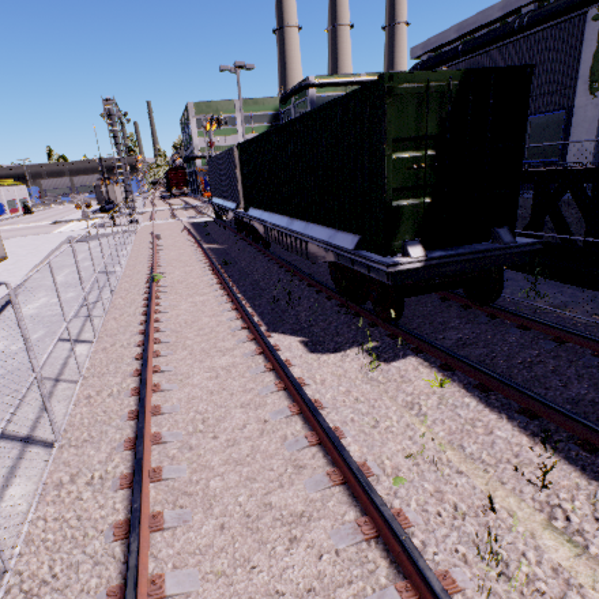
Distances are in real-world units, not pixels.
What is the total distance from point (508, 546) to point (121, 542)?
3.30 metres

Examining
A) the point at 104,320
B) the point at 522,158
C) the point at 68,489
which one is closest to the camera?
the point at 68,489

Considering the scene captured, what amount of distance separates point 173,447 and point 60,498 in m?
1.29

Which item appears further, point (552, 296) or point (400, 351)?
point (552, 296)

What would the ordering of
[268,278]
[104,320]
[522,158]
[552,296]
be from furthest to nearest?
[268,278], [104,320], [552,296], [522,158]

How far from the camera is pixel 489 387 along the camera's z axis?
5.78m

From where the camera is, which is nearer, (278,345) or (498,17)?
(278,345)

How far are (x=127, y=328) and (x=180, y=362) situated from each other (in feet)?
9.08

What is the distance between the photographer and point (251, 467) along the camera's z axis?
454 cm

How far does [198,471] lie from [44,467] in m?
2.09

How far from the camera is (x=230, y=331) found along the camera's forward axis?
28.9 ft

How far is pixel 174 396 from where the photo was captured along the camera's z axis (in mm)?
6209

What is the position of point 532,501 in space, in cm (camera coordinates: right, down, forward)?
(216, 190, 402)

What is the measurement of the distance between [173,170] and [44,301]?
6837 cm

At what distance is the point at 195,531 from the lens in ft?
12.1

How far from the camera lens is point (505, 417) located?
5.19 meters

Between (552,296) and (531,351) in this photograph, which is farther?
(552,296)

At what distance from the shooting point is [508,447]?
4.74 m

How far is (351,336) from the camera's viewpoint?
26.7ft

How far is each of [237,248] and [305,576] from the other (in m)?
16.7

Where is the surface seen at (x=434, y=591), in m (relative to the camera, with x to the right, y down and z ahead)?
(0.92, 1.99, 2.83)

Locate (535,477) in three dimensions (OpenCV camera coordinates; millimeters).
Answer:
(2124, 1624, 3934)

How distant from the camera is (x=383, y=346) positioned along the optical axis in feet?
24.6
